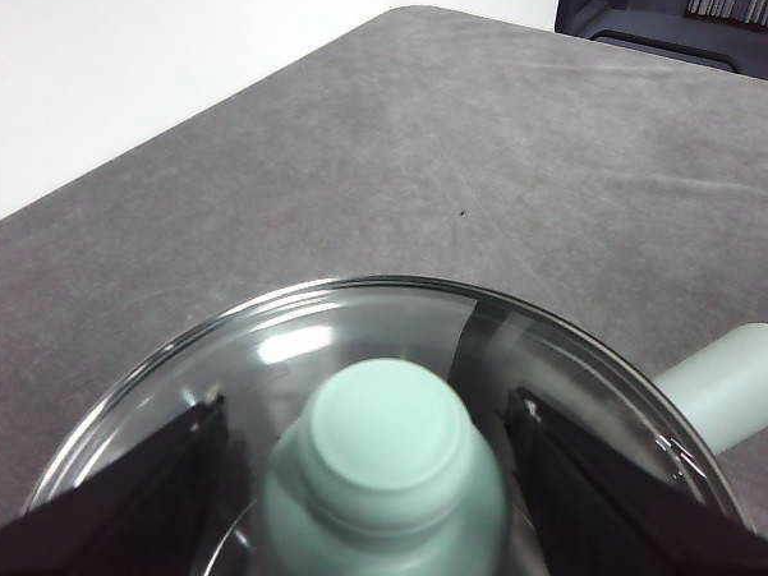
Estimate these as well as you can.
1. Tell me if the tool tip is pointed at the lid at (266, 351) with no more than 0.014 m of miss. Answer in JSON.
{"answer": false}
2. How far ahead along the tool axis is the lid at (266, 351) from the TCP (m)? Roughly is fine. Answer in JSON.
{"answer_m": 0.05}
